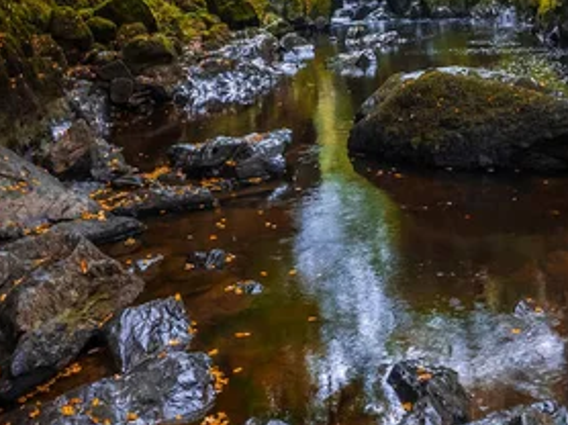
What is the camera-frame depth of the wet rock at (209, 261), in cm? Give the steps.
Edges: (187, 261), (230, 258)
Physical size across the line of sight ≈ 42.9 cm
Size in pixels = √((230 - 187)² + (261 - 258)²) = 43 px
Focal length ≈ 700 px
Distance from the camera = focal length · physical size / size in pixels = 700 · 42.9 / 43 = 698.4 cm
